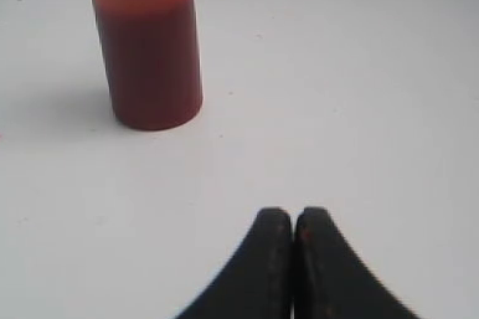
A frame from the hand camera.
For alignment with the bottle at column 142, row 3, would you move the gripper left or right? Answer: left
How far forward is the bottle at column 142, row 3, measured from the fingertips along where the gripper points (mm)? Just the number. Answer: 333
